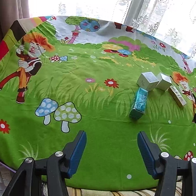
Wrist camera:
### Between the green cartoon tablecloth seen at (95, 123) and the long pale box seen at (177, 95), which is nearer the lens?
the green cartoon tablecloth

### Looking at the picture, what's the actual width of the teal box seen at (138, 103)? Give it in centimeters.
3.1 cm

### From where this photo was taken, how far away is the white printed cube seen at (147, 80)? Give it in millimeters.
274 mm

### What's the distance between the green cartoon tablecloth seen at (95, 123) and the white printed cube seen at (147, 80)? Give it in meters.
0.172 m

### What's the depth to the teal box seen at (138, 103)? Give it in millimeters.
233 mm

